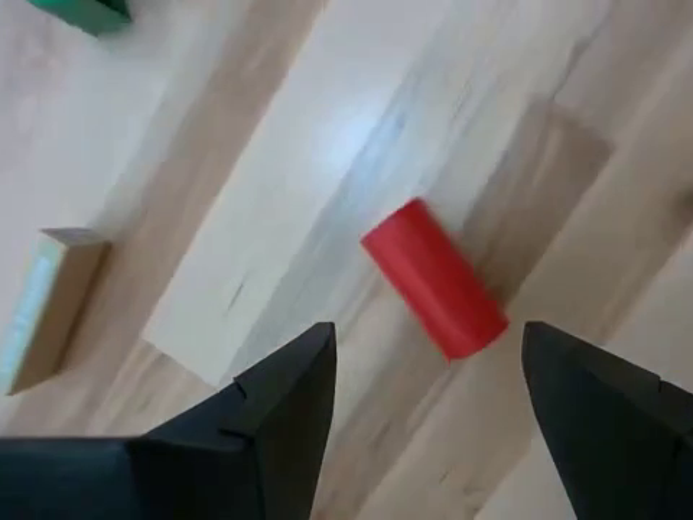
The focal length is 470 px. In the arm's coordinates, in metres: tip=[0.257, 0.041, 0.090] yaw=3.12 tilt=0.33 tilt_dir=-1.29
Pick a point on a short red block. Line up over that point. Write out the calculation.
Short red block: at (433, 278)
Spot straight below the gripper: (431, 310)
Error right in the image ≈ 0.001 m
Error up in the image ≈ 0.012 m
Image right, in the arm's axes = (cos(yaw), sin(yaw)) = (cos(3.12), sin(3.12)) = (-1.000, 0.022)
Image up, in the arm's axes = (-sin(yaw), cos(yaw)) = (-0.022, -1.000)
Move = error right × image right + error up × image up = 0.001 × (-1.000, 0.022) + 0.012 × (-0.022, -1.000) = (-0.001, -0.012) m
New position = tip + move = (0.257, 0.041) + (-0.001, -0.012) = (0.256, 0.029) m
Length of the move = √((-0.001)² + (-0.012)²) = 0.012 m
Lined up before moving (within 0.02 m)? 0.012 < 0.02, so yes
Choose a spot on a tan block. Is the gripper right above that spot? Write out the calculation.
Tan block: at (48, 306)
Spot straight below the gripper: (431, 310)
Error right in the image ≈ -0.166 m
Error up in the image ≈ -0.003 m
Image right, in the arm's axes = (cos(yaw), sin(yaw)) = (cos(3.12), sin(3.12)) = (-1.000, 0.022)
Image up, in the arm's axes = (-sin(yaw), cos(yaw)) = (-0.022, -1.000)
Move = error right × image right + error up × image up = -0.166 × (-1.000, 0.022) + (-0.003) × (-0.022, -1.000) = (0.166, -0.001) m
New position = tip + move = (0.257, 0.041) + (0.166, -0.001) = (0.423, 0.040) m
Length of the move = √(0.166² + (-0.001)²) = 0.166 m
Lined up (within 0.02 m)? 0.166 ≥ 0.02, so no
